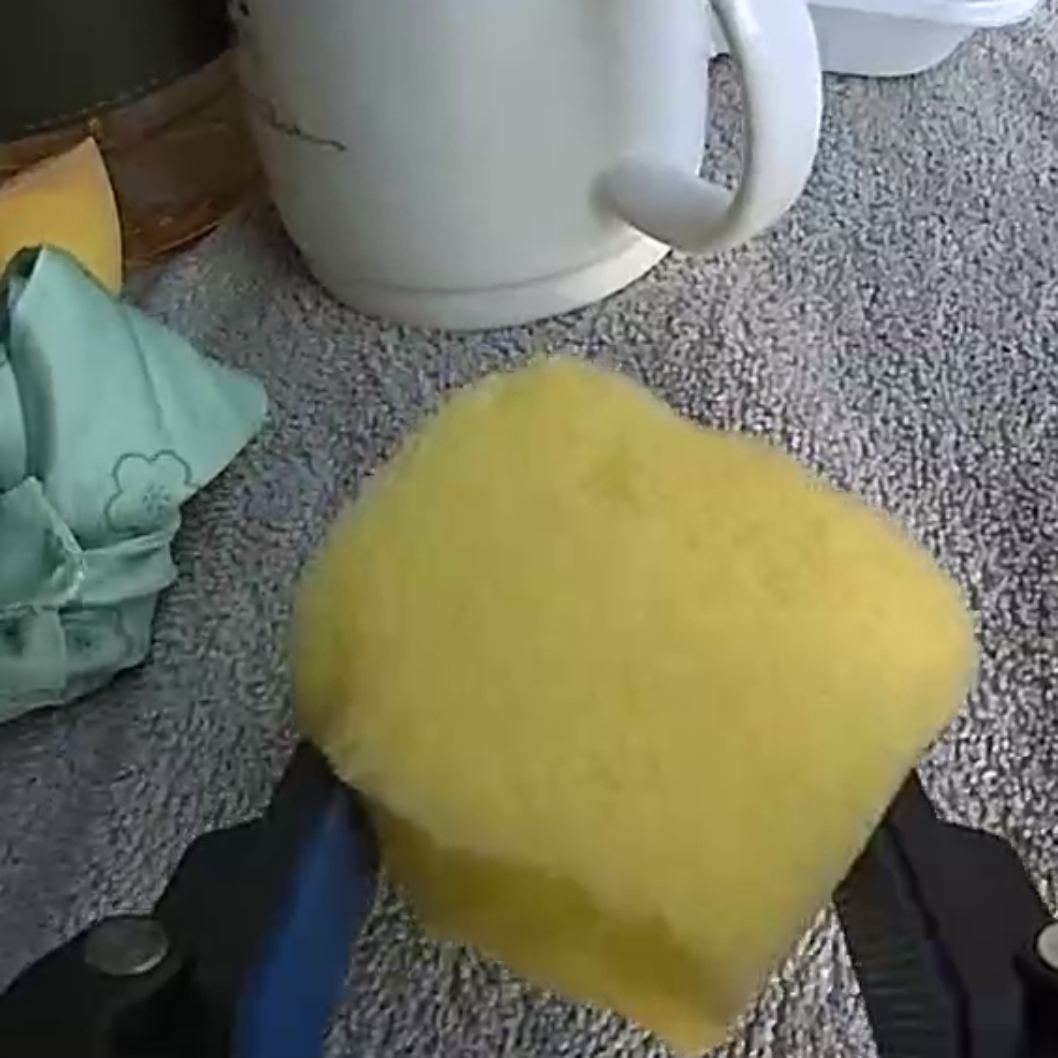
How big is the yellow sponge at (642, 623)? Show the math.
Actual size ~ 6.1 cm
Edge pixels: (432, 935), (764, 443)
Apparent size = sqrt((764 - 432)**2 + (935 - 443)**2) = 594 px
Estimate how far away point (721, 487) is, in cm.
11.6
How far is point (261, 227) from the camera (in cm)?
23.2
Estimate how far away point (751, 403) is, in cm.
18.7
